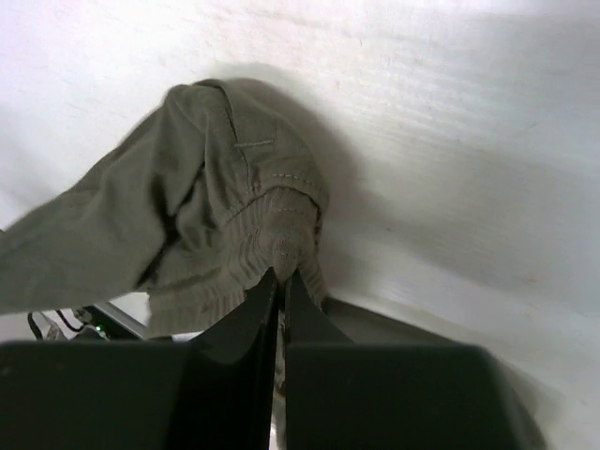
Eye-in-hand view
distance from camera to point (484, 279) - 17.5 cm
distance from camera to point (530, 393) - 19.9 cm
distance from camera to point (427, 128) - 15.0 cm
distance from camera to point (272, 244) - 15.0 cm
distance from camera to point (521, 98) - 12.7 cm
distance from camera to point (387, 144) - 16.3 cm
